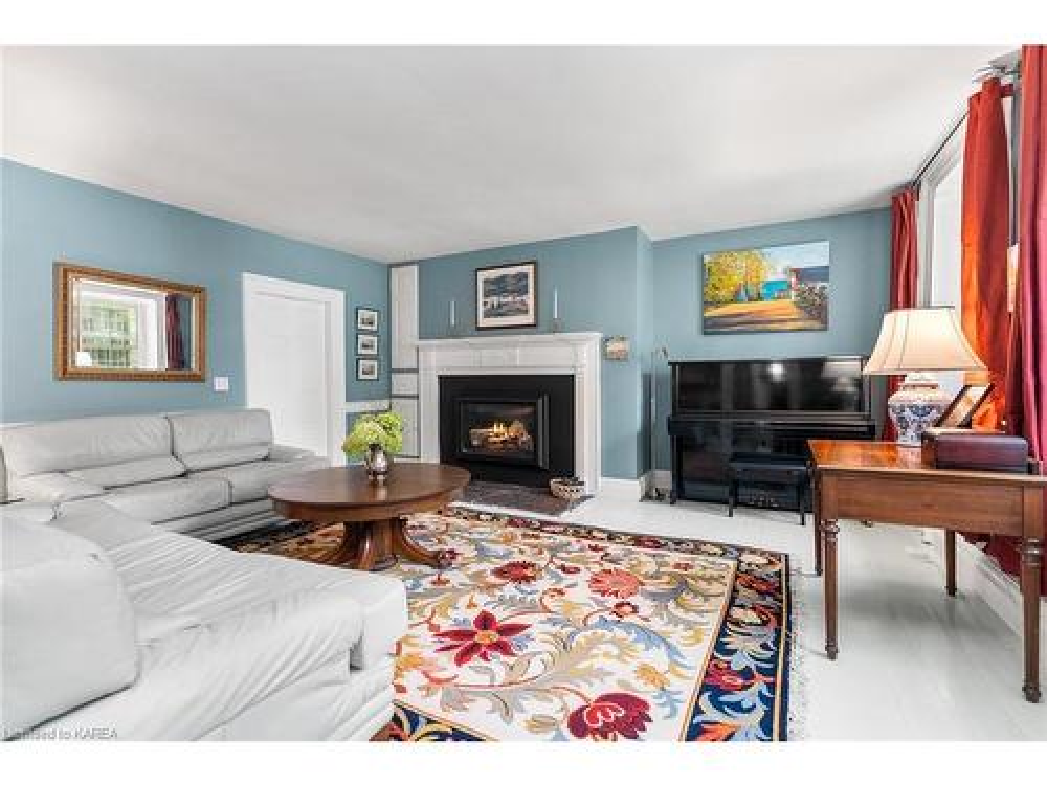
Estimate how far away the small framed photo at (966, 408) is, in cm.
229.7
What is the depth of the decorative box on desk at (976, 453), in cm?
171.5
